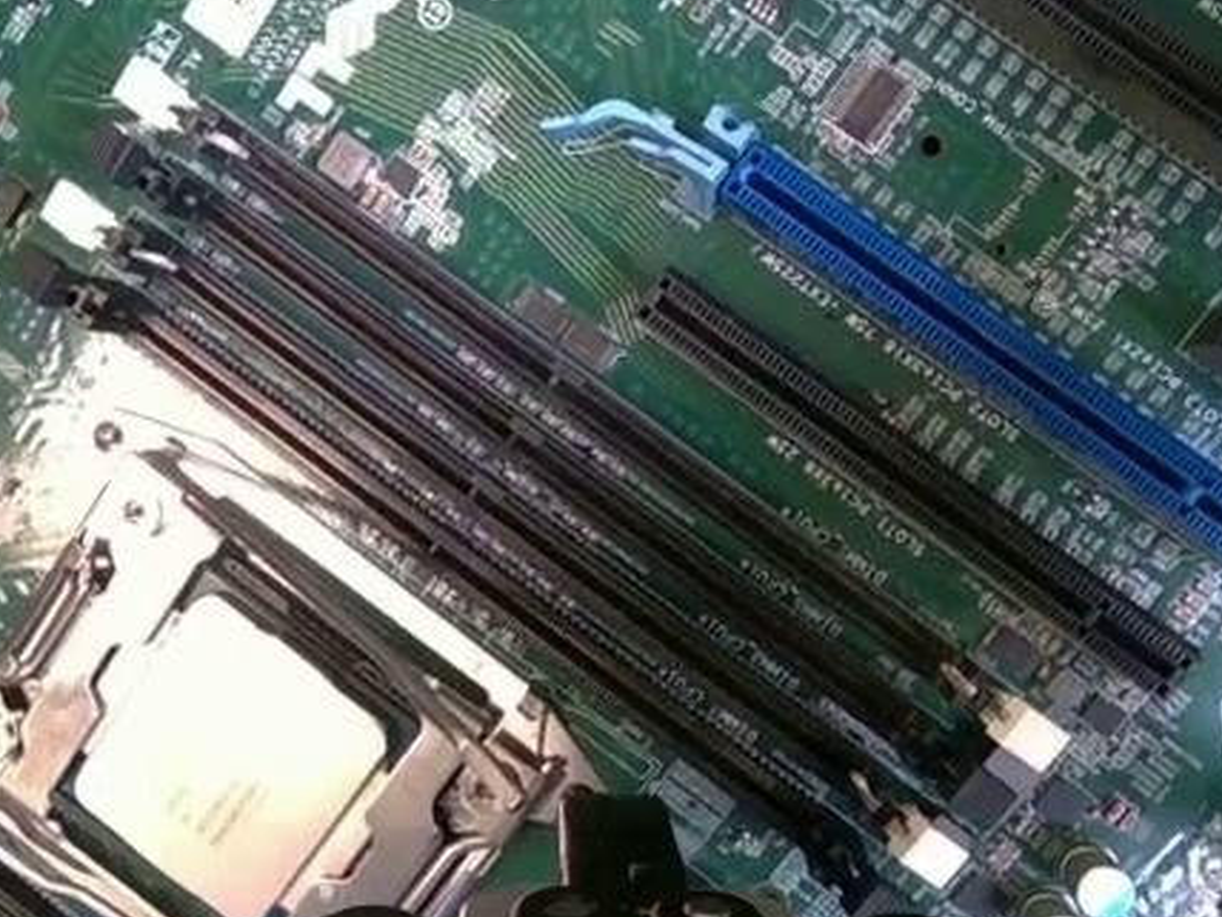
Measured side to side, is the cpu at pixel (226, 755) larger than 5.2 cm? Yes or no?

No.

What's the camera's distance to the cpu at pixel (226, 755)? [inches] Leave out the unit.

6.9

